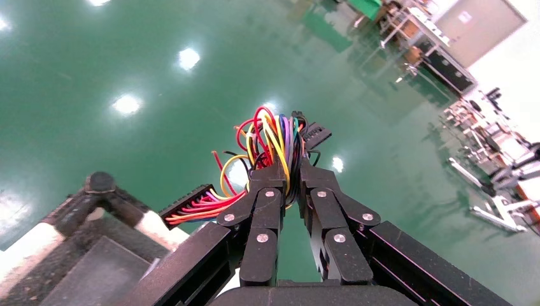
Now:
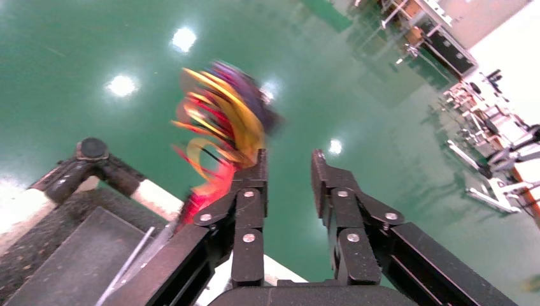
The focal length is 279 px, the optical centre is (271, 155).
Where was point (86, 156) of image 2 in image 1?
[94, 190]
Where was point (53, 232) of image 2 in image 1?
[59, 262]
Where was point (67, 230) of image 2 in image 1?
[73, 260]
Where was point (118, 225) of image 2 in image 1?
[121, 254]
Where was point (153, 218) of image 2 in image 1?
[155, 247]
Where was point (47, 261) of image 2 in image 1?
[53, 291]
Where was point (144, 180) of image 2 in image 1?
[148, 212]
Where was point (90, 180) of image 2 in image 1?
[96, 211]
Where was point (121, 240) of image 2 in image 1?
[124, 268]
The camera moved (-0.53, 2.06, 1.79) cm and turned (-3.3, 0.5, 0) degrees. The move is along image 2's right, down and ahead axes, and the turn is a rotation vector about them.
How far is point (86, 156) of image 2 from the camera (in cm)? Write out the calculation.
In image 1: (94, 190)
Lens distortion: small
With the camera's turn undone = (94, 190) rotated by (3.3, -0.5, 0) degrees = (92, 174)
Parallax in y = 174 - 156 = 18 px
Pixels from centre = 174 - 155 = 19 px
Depth = (focal length × move down - pixels from centre × move ahead) / parallax = (279 × 2.06 - 19 × 1.79) / 18 = (574.74 - 34.01) / 18 = 540.73 / 18 = 30.0 cm
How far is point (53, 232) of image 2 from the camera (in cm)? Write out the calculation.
In image 1: (59, 262)
Lens distortion: small
With the camera's turn undone = (59, 262) rotated by (3.3, -0.5, 0) degrees = (59, 245)
Parallax in y = 245 - 232 = 13 px
Pixels from centre = 245 - 155 = 90 px
Depth = (focal length × move down - pixels from centre × move ahead) / parallax = (279 × 2.06 - 90 × 1.79) / 13 = (574.74 - 161.1) / 13 = 413.64 / 13 = 31.8 cm
